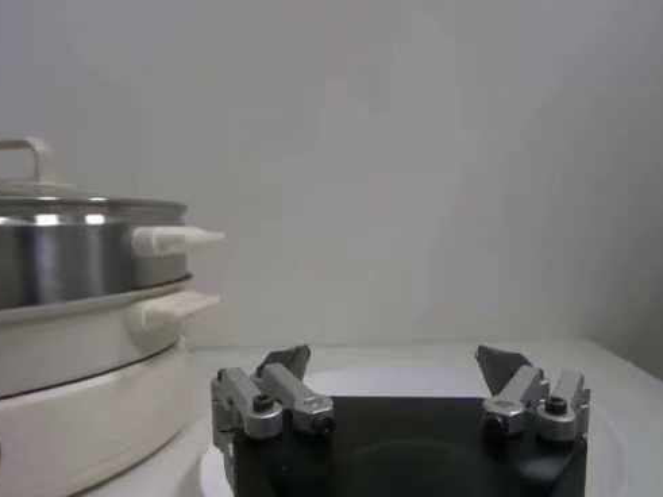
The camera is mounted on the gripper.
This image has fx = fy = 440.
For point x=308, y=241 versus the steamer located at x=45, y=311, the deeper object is point x=308, y=241.
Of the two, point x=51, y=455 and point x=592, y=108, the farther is point x=592, y=108.
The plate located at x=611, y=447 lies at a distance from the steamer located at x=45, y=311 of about 0.402 m.
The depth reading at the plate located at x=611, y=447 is 0.289 m.
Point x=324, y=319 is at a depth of 0.712 m.
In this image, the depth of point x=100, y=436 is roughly 0.345 m.
